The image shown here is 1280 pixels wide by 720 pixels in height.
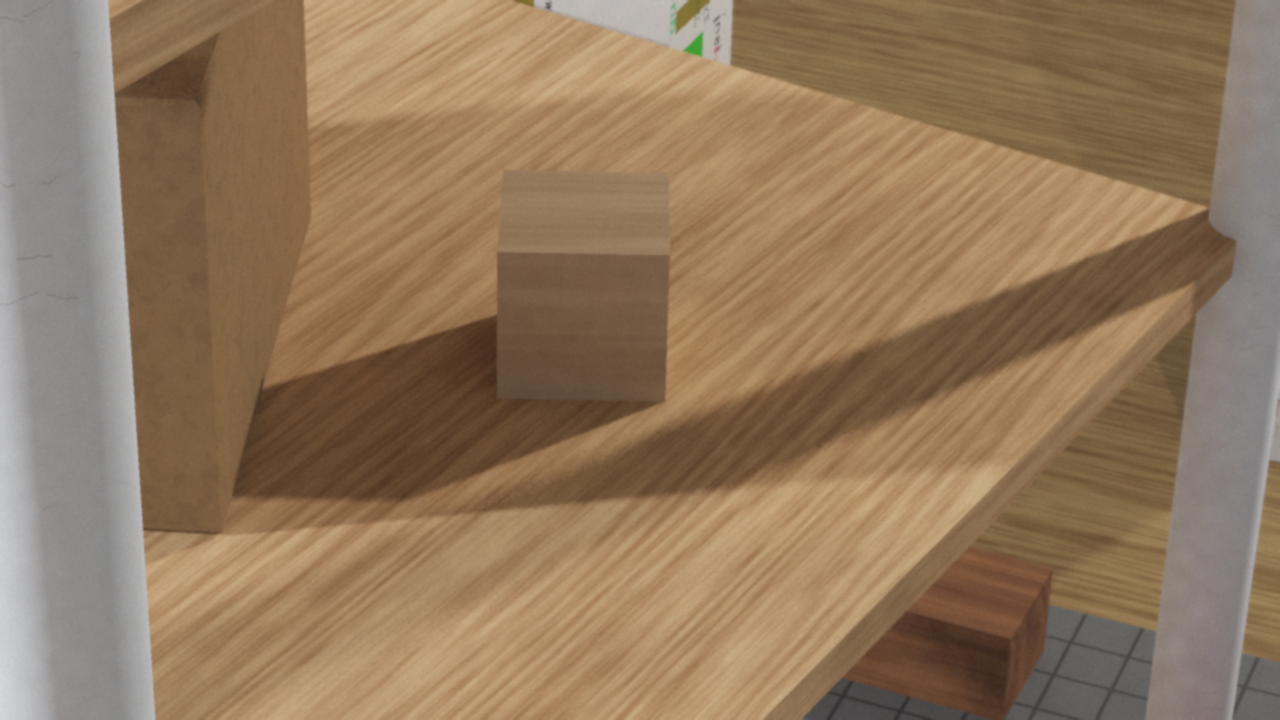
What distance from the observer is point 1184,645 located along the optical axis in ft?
2.30

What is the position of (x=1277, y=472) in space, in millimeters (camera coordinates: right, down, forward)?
(482, 85, 2564)

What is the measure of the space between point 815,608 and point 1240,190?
151 mm

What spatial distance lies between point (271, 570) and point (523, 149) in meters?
0.15

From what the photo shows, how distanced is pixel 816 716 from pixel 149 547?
0.971 ft

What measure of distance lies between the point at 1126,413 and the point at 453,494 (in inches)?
82.68

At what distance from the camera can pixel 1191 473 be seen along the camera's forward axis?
683 millimetres

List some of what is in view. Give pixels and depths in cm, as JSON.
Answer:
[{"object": "cube", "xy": [583, 285], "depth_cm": 58.5}]

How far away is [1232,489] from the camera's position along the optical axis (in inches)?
26.78

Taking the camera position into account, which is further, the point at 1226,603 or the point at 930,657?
the point at 930,657

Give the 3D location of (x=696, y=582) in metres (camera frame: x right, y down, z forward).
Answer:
(0.009, 0.036, 0.551)

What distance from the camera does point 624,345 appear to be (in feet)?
1.94

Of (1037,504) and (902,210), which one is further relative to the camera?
(1037,504)

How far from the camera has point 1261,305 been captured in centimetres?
65.8

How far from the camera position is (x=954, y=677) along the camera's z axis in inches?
32.22

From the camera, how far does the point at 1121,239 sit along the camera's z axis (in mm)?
651

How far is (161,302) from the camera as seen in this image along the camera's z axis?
21.10 inches

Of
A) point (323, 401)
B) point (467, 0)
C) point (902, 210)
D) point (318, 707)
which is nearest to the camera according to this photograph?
point (318, 707)
